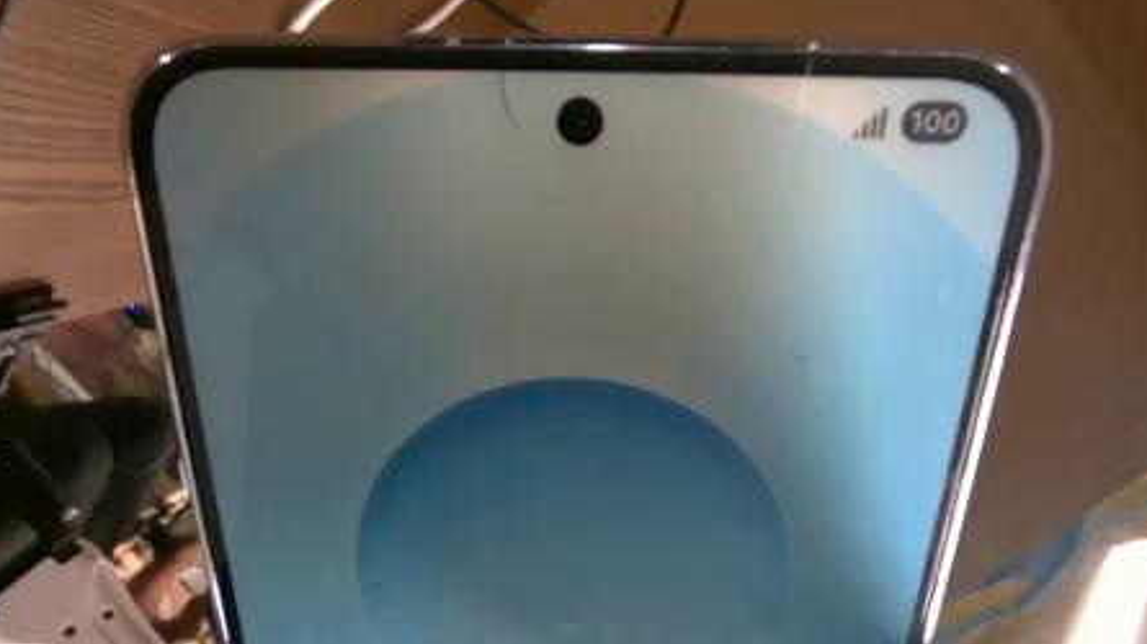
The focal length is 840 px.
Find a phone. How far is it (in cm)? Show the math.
Location: (586, 287)
Opposite edges: (189, 466), (973, 466)
Span in pixels = 973 - 189 = 784 px
Physical span ≈ 7.3 cm
Distance from the camera = focal length · physical span / span in pixels = 840 · 7.3 / 784 = 7.8 cm
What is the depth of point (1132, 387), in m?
0.854
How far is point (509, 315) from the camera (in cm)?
7.3
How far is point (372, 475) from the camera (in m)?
0.080
